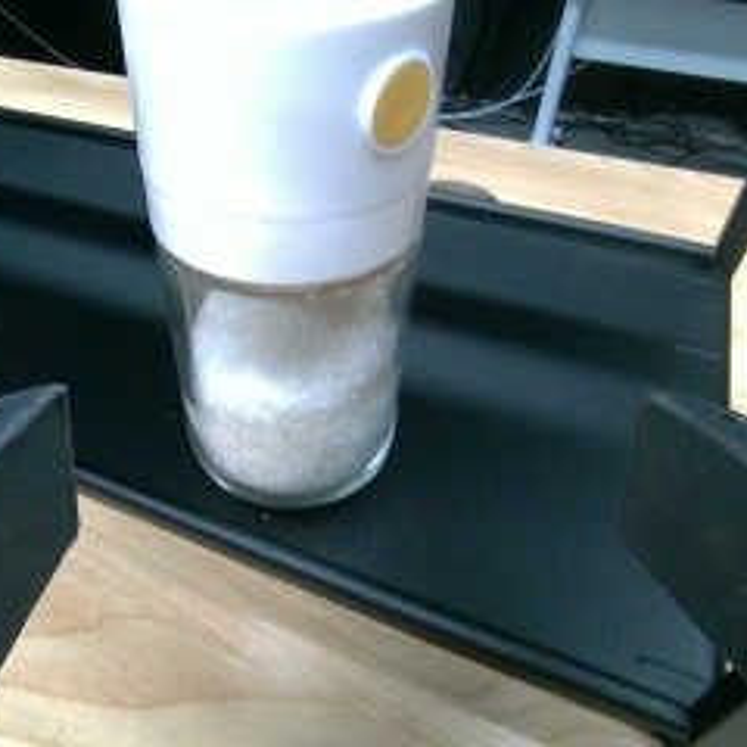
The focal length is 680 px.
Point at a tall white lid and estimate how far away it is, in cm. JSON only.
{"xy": [287, 88], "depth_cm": 10.4}
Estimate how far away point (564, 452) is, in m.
0.191
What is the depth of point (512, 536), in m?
0.173
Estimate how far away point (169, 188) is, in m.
0.123
